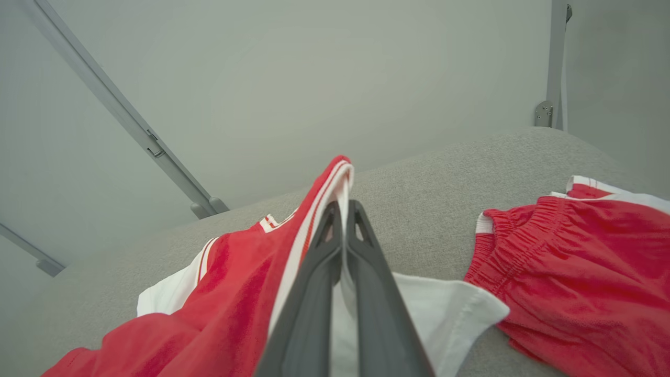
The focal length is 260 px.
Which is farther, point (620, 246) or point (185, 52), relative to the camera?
point (185, 52)

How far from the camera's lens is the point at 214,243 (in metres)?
0.299

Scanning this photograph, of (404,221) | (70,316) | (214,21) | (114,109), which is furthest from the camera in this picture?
(114,109)

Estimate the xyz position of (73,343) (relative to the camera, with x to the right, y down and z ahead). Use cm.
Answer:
(-33.3, 20.2, 30.8)

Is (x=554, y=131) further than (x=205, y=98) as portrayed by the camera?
No

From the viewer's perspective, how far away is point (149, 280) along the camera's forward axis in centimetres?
35.1

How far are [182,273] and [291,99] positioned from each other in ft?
1.362

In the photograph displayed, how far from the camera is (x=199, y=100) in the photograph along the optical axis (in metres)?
0.598

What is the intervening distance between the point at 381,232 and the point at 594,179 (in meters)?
0.187

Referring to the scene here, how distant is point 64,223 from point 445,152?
3.963 feet

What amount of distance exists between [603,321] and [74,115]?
3.215 ft

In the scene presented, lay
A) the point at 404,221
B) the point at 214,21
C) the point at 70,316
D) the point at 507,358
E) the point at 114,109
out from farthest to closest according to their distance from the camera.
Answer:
1. the point at 114,109
2. the point at 214,21
3. the point at 70,316
4. the point at 404,221
5. the point at 507,358

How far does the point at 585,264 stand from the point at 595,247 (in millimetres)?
22

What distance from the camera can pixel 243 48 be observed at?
1.713 ft

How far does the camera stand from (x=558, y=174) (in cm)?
24.9

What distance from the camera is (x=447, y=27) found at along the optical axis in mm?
460

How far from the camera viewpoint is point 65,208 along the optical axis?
0.812 metres

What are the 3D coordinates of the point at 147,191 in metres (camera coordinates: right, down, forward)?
(-0.568, 0.017, 0.773)

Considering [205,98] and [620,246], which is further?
[205,98]

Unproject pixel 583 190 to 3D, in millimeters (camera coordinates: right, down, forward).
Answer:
(208, 4, 207)

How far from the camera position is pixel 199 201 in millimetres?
788

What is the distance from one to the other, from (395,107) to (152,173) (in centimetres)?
69.2

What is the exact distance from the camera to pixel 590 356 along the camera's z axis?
12.6cm
